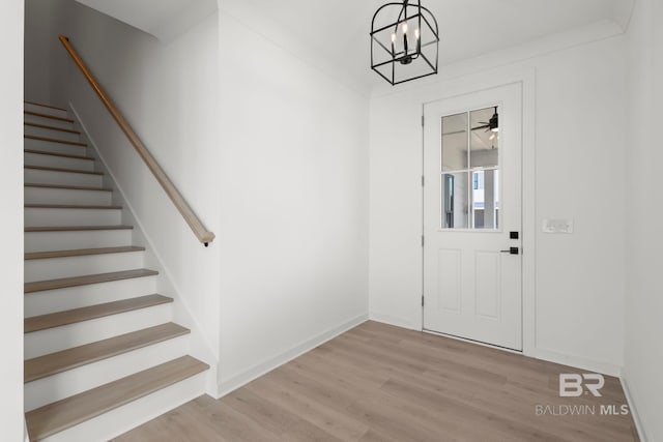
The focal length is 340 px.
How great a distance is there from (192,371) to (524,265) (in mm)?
2758

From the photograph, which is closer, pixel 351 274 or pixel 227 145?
pixel 227 145

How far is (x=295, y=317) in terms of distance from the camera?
292 centimetres

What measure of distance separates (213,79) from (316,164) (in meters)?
1.17

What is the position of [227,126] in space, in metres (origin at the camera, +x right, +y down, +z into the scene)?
(-0.72, -0.65, 2.32)

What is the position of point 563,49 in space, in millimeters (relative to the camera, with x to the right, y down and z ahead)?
(1882, -1398, 2730)

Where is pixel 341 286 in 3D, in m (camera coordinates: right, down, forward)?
(0.10, 0.68, 3.50)

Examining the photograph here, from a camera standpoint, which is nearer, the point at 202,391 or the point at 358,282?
the point at 202,391

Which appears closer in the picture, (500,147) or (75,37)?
(500,147)

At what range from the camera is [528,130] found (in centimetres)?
289

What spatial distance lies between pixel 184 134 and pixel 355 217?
6.29 ft

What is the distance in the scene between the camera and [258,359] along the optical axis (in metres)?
2.57

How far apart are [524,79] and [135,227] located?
369 cm

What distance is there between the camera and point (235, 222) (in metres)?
2.39

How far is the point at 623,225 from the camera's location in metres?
2.51

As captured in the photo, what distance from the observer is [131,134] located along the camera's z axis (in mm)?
2709

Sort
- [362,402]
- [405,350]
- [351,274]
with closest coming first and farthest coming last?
[362,402], [405,350], [351,274]

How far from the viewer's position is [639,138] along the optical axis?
2.05m

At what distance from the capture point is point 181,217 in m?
2.54

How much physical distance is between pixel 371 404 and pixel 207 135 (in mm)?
2127

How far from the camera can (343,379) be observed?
2514 mm

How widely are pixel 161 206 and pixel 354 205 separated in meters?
1.90

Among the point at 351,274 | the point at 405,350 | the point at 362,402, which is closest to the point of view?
the point at 362,402
